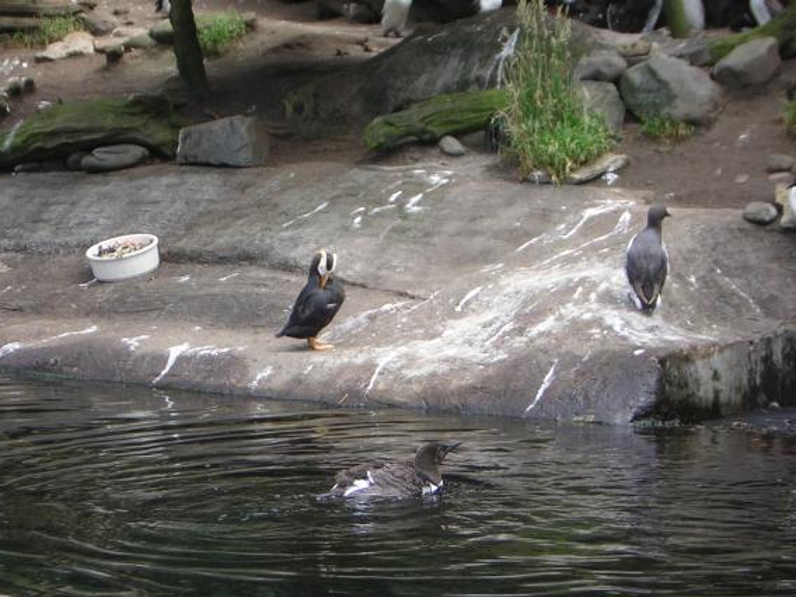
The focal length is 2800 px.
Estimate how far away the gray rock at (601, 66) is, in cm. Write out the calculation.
Endpoints: (577, 64), (627, 67)
Physical span ≈ 23.6 cm
Apparent span = √((627 − 577)² + (67 − 64)²) = 50 px
Distance from the camera = focal length × physical span / apparent span = 2800 × 23.6 / 50 = 1321.6 cm
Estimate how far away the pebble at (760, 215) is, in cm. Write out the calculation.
Endpoints: (742, 211), (778, 215)
Physical span ≈ 13.7 cm
Apparent span = √((778 − 742)² + (215 − 211)²) = 36 px
Distance from the camera = focal length × physical span / apparent span = 2800 × 13.7 / 36 = 1065.6 cm
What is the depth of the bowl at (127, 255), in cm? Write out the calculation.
Endpoints: (88, 265), (159, 248)
Physical span ≈ 25.9 cm
Apparent span = √((159 − 88)² + (265 − 248)²) = 73 px
Distance from the camera = focal length × physical span / apparent span = 2800 × 25.9 / 73 = 993.4 cm
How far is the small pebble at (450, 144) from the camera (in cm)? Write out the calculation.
Endpoints: (438, 146), (465, 146)
Physical span ≈ 10.8 cm
Apparent span = 465 − 438 = 27 px
Distance from the camera = focal length × physical span / apparent span = 2800 × 10.8 / 27 = 1120.0 cm
